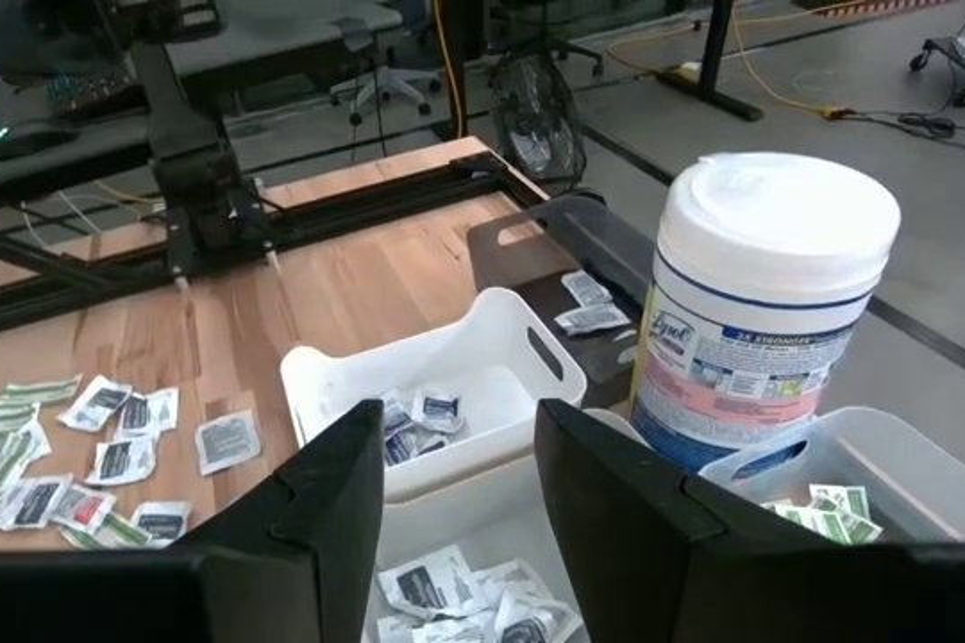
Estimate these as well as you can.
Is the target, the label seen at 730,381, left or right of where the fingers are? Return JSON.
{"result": "right"}
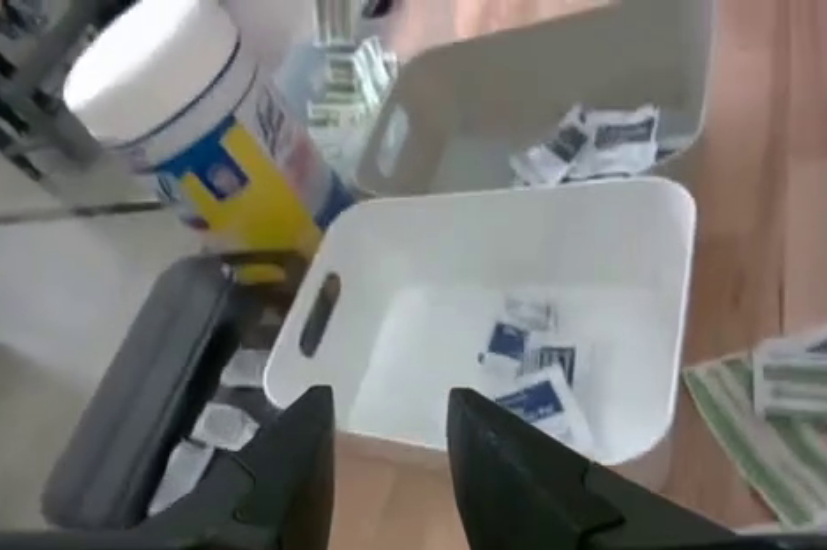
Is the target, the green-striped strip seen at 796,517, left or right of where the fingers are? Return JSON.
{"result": "right"}
